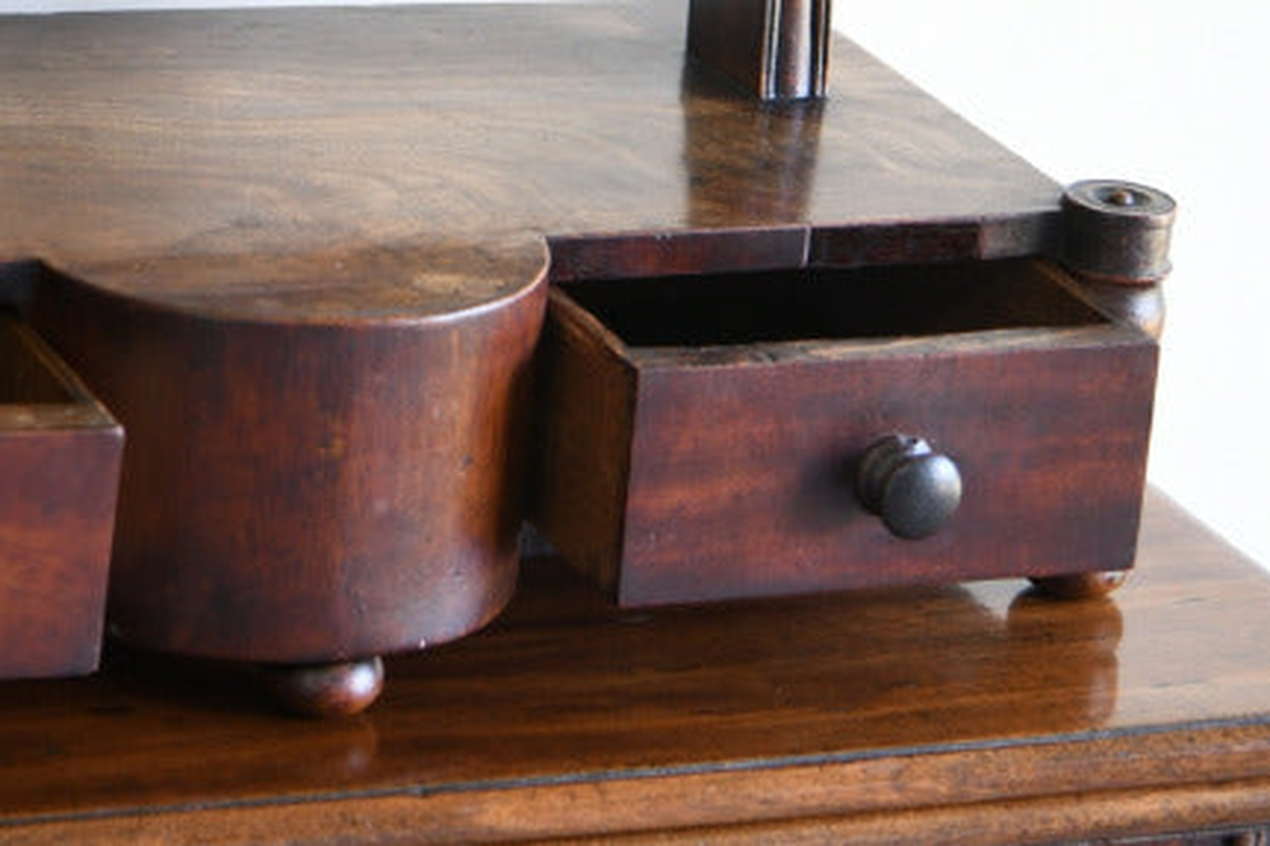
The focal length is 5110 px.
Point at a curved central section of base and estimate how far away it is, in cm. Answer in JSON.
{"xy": [307, 440], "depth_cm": 142.9}
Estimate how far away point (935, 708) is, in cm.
148.0
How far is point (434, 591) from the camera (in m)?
1.455
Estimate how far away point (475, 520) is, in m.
1.464
